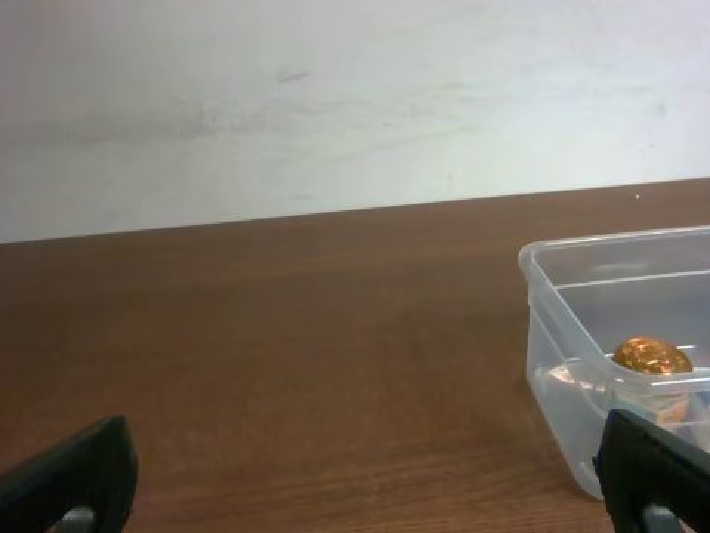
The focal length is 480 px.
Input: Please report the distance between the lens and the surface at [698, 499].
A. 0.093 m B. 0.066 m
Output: B.
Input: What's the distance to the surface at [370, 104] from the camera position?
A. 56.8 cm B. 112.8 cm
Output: A.
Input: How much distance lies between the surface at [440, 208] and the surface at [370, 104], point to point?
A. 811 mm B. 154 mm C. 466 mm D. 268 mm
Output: B.
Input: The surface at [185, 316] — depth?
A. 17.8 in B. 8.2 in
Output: A.
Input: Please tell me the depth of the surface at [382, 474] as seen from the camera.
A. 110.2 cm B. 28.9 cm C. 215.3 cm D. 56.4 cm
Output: B.
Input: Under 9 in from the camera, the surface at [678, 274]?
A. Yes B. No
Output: B.
